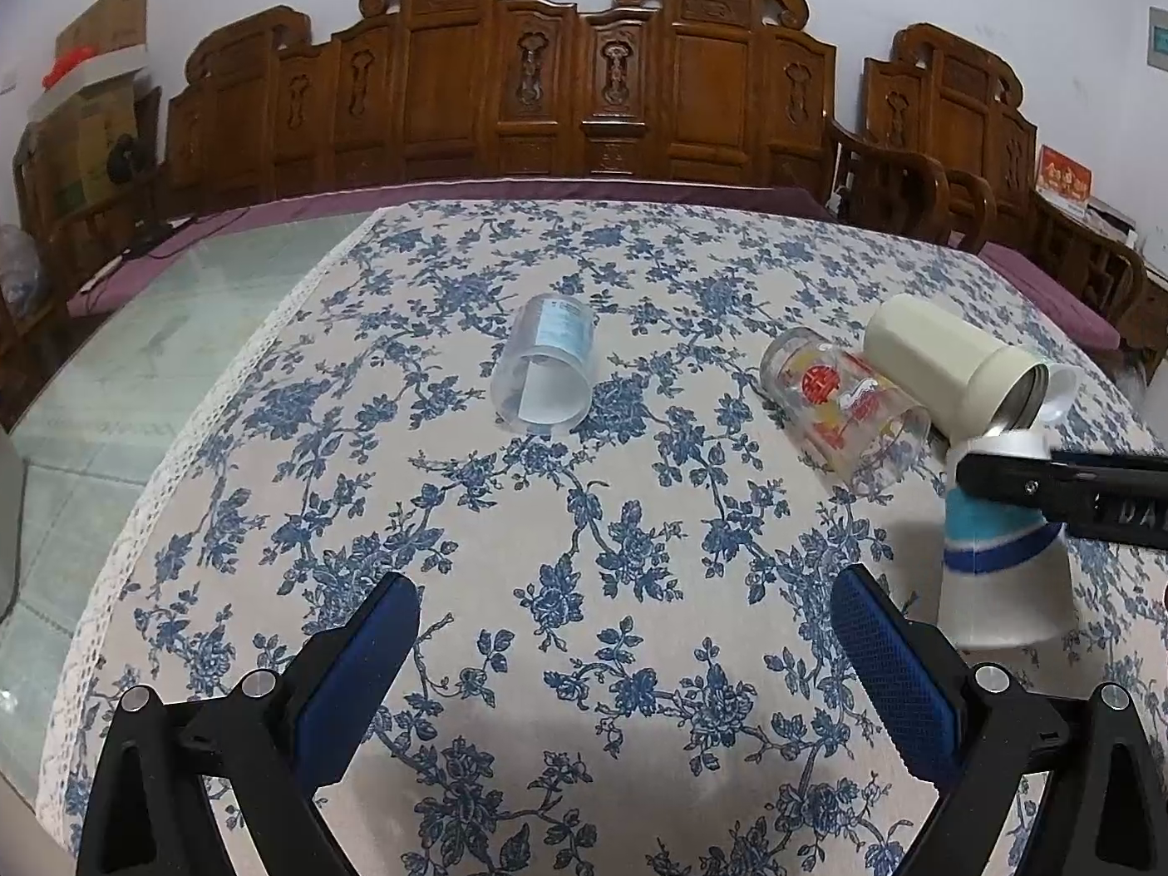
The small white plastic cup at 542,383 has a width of 5cm.
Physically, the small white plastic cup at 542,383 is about 9cm in length.
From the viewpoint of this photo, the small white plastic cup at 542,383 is 30cm away.
